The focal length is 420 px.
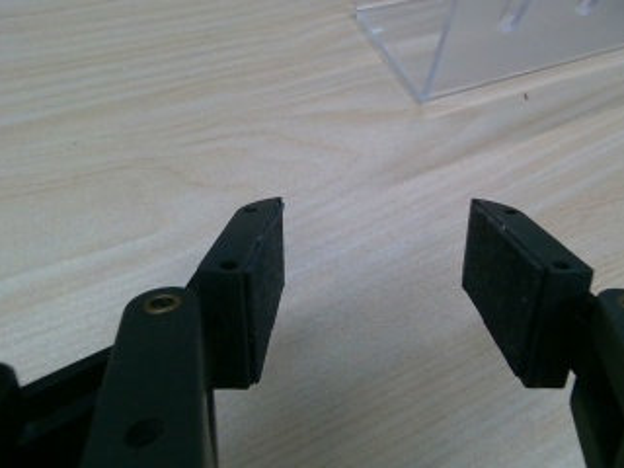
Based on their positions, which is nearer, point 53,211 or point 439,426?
point 439,426

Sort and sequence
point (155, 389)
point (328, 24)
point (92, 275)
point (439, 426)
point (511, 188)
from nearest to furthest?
point (155, 389) < point (439, 426) < point (92, 275) < point (511, 188) < point (328, 24)

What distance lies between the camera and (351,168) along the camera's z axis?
6.23 inches

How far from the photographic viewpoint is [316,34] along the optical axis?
0.198m

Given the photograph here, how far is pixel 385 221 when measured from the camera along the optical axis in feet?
0.481

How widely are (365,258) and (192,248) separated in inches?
2.21

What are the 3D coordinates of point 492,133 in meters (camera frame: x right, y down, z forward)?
(0.075, -0.042, 0.170)

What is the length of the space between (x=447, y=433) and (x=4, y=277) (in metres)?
0.136

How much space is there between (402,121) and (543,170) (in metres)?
0.060

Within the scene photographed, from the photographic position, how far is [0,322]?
126mm

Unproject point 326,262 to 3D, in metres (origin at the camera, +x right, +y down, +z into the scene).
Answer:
(0.005, 0.009, 0.138)

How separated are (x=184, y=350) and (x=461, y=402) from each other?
0.294 ft

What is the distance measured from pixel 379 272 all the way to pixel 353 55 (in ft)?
0.356

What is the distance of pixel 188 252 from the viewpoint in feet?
0.455

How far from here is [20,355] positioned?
12.1cm

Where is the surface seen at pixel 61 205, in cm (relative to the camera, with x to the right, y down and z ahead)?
(-8.2, -0.9, 14.6)

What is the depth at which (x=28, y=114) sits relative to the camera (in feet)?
0.545

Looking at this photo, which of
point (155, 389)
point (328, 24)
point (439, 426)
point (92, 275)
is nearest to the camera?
point (155, 389)

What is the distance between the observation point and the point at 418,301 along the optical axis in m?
0.132

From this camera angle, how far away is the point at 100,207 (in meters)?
0.146

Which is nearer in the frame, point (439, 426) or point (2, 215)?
point (439, 426)

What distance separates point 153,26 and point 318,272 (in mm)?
141

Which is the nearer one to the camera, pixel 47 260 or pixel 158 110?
pixel 47 260
